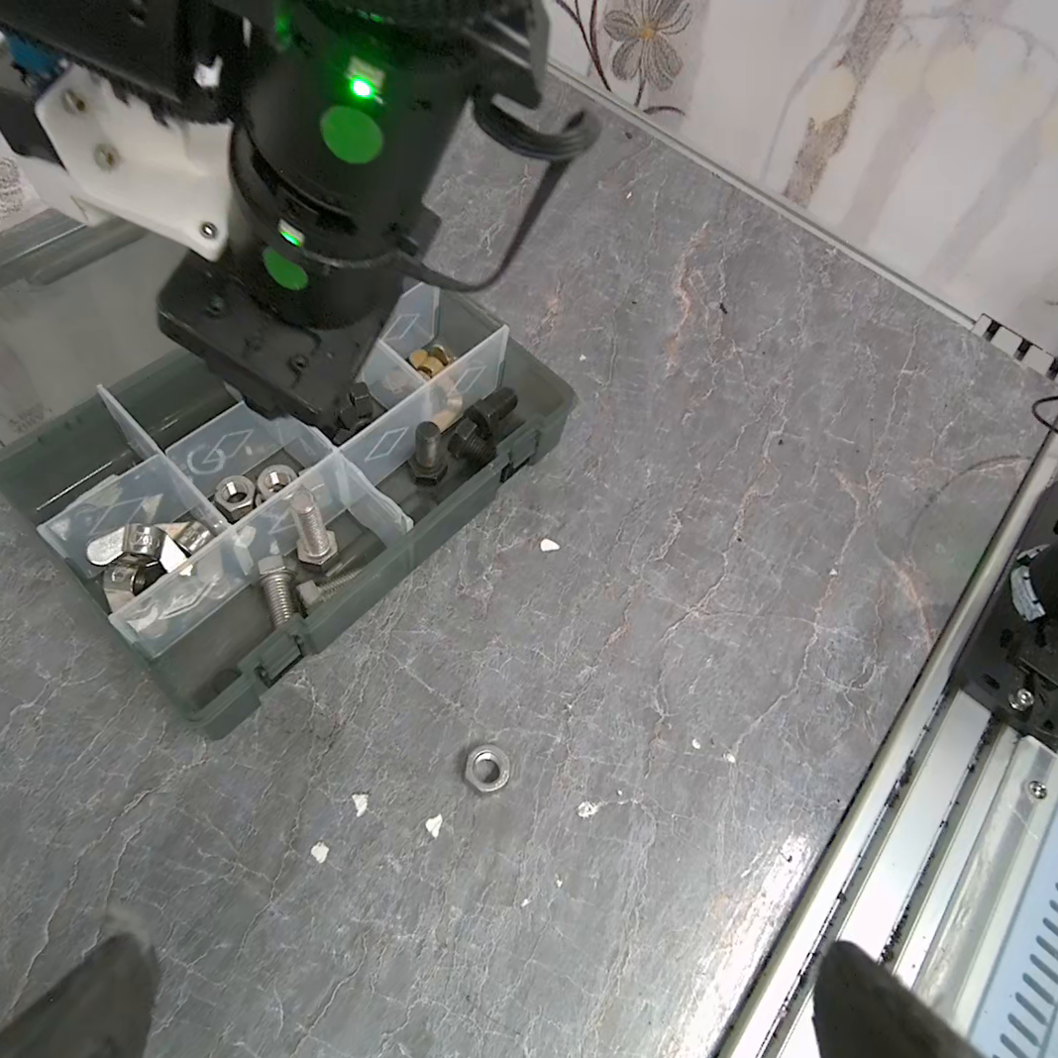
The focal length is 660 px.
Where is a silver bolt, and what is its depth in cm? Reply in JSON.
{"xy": [318, 542], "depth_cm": 39.5}
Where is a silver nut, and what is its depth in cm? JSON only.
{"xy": [233, 484], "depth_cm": 42.1}
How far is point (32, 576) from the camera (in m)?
0.394
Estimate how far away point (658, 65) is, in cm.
71.6
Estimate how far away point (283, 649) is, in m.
0.346
